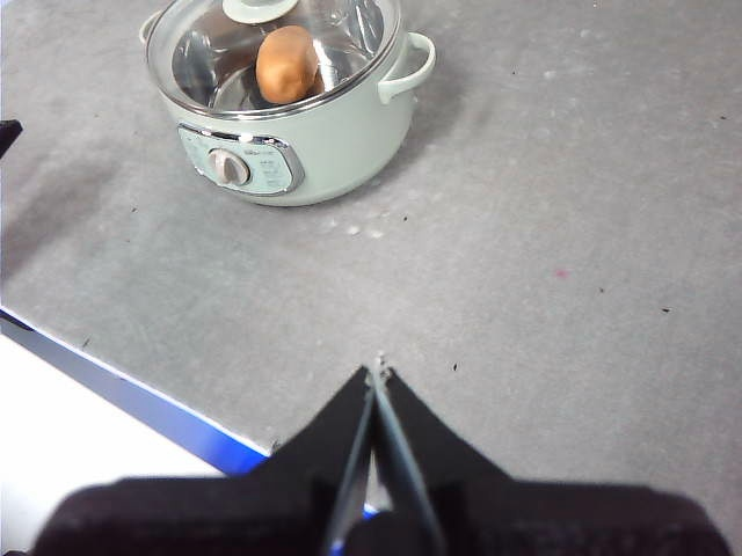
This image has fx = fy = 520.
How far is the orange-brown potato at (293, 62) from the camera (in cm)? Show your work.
Physical size: about 6.5 cm
Edges: (256, 72), (316, 57)
Apparent size = sqrt((316 - 256)^2 + (72 - 57)^2) = 62 px
Depth = focal length * physical size / apparent size = 520 * 6.5 / 62 = 54.5 cm
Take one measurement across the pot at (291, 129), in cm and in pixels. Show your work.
Physical size: about 23.4 cm
Edges: (165, 103), (415, 103)
Apparent size = 415 - 165 = 250 px
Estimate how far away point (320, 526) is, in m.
0.07
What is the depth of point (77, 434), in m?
0.46
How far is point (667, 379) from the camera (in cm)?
41.7
